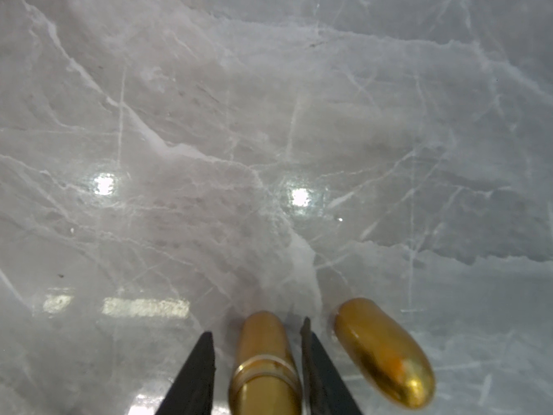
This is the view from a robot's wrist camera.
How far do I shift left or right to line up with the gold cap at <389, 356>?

Maybe 1.4 in right.

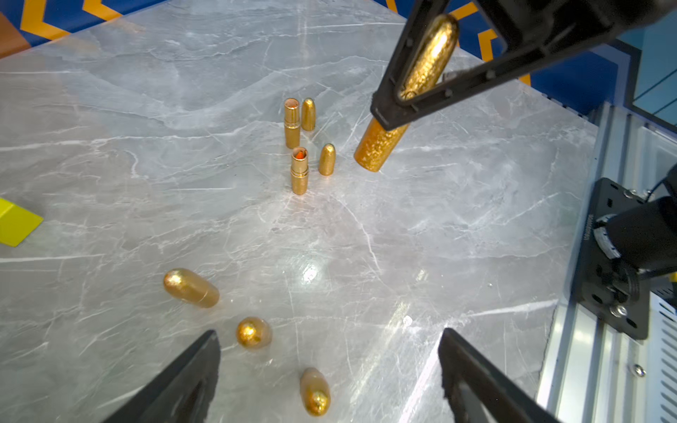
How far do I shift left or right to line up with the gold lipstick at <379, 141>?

Maybe 1.0 in right.

